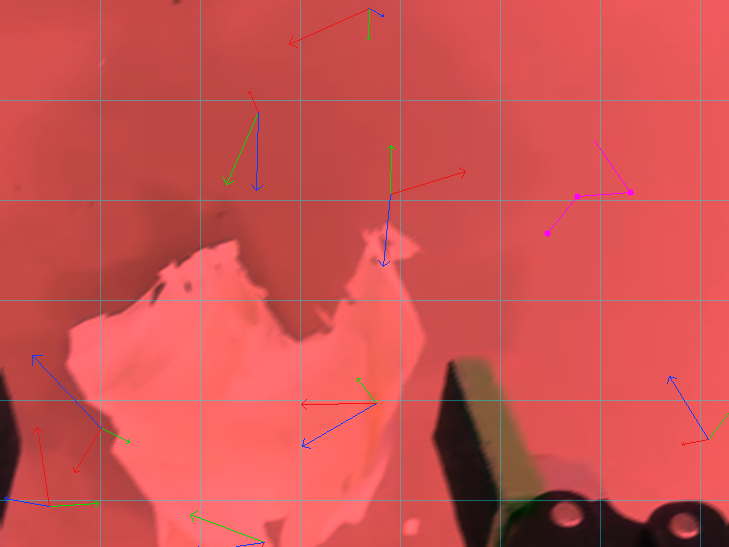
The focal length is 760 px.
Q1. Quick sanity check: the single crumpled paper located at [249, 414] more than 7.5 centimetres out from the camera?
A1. Yes.

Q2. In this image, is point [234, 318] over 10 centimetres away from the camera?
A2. Yes.

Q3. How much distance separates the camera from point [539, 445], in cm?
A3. 21.2 centimetres.

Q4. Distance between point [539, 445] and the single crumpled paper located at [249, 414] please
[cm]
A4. 10.1 centimetres.

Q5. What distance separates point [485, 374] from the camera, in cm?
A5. 13.4 centimetres.

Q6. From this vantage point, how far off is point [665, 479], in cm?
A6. 24.0 centimetres.

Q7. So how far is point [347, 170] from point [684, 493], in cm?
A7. 17.9 centimetres.

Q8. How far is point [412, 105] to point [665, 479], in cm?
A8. 16.3 centimetres.

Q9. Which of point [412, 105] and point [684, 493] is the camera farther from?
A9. Point [684, 493].

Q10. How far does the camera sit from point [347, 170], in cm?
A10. 15.9 centimetres.

